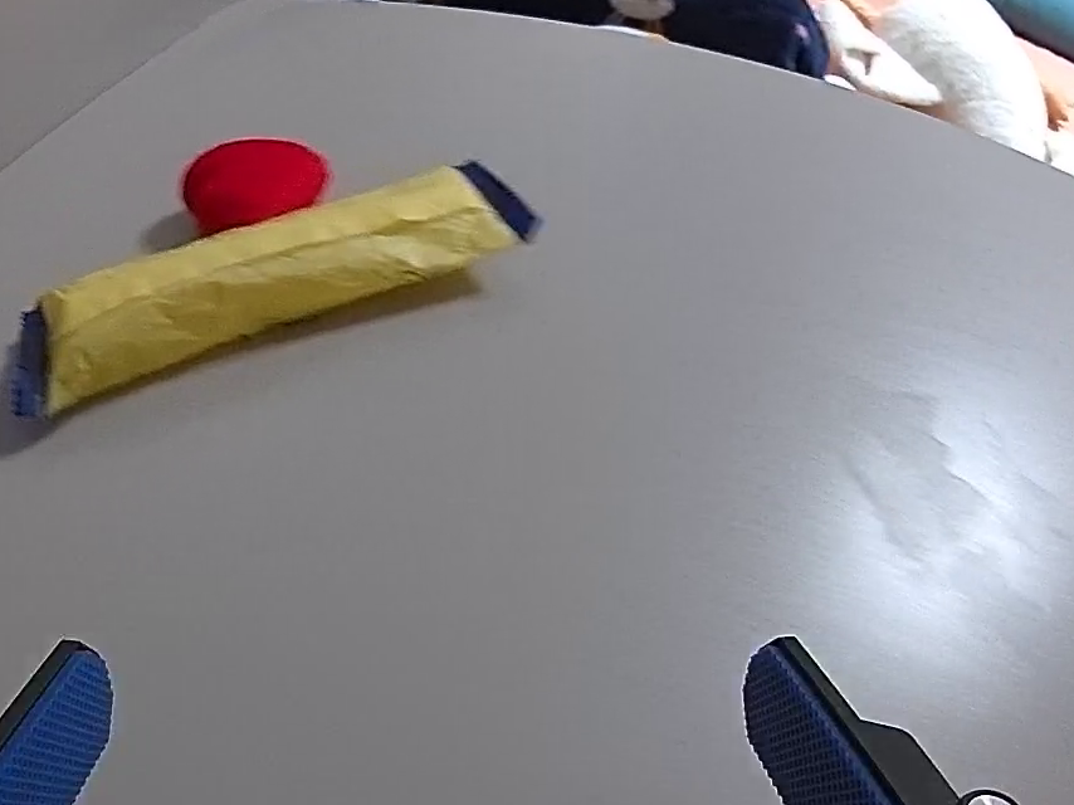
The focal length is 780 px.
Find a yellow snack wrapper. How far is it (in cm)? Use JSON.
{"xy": [263, 289], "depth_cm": 19.9}
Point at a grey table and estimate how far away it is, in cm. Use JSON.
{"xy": [553, 464], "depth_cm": 18.1}
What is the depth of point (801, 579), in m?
0.158
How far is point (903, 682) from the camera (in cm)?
14.1
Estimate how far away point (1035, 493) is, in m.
0.169
